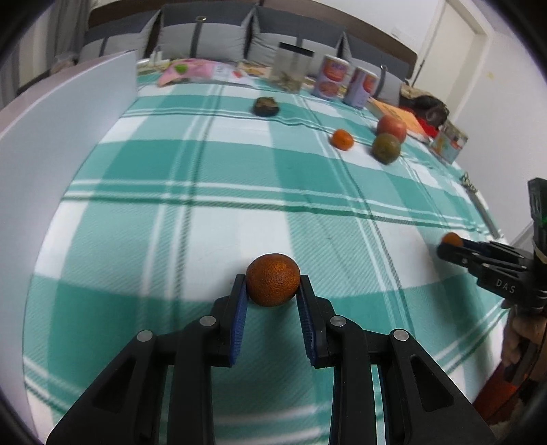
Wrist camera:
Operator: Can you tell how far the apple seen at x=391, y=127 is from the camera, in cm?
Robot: Looks like 33 cm.
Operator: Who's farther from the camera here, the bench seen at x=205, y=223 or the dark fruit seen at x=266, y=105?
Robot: The dark fruit is farther.
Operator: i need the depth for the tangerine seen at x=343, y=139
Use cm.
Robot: Looks like 27 cm.
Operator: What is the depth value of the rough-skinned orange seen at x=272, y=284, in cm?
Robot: Estimated at 11 cm.
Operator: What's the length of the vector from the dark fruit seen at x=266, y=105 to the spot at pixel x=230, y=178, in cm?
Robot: Roughly 17 cm in a straight line.
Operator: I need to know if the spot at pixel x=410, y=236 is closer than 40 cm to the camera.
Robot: yep
